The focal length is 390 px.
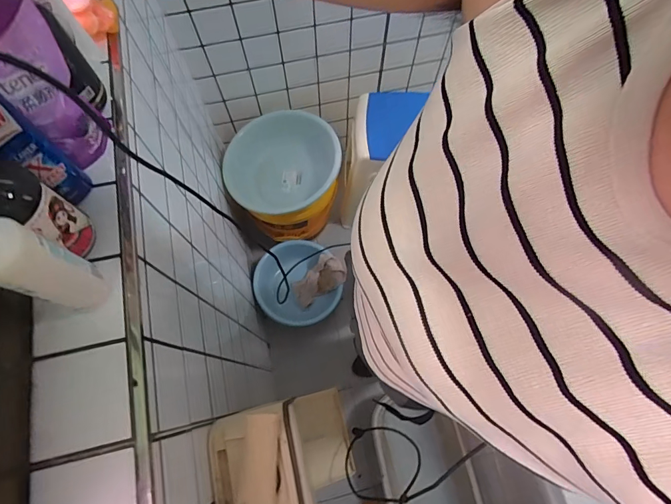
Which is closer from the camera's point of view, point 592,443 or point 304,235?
point 592,443

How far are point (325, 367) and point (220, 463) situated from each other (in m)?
0.748

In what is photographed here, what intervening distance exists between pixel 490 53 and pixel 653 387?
5.99 inches

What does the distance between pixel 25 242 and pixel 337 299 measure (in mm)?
949

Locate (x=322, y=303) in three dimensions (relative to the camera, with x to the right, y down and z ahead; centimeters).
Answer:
(-4.3, 17.0, 129.7)

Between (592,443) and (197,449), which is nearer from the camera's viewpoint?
(592,443)

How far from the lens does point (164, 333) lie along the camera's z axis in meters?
0.612

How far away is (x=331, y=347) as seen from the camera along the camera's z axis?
130.4 centimetres

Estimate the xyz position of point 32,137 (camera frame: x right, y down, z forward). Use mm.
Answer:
(-295, -111, 376)

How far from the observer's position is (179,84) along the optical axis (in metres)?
1.043

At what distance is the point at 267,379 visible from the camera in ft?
4.018

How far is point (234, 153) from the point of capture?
45.05 inches

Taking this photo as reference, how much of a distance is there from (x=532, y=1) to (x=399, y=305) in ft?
0.523

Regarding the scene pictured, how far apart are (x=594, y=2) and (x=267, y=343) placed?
1231 mm

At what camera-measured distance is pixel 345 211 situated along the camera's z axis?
136.5cm

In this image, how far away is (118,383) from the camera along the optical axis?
407 mm

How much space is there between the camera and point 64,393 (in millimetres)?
402

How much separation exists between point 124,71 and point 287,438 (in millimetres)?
568

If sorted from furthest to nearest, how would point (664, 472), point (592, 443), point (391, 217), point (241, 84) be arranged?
point (241, 84)
point (391, 217)
point (592, 443)
point (664, 472)

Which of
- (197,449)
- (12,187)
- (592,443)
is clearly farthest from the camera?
(197,449)

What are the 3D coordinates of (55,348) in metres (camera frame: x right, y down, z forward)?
(-0.297, 0.102, 0.412)

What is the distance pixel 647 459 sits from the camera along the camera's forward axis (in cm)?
15.1

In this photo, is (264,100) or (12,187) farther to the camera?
(264,100)
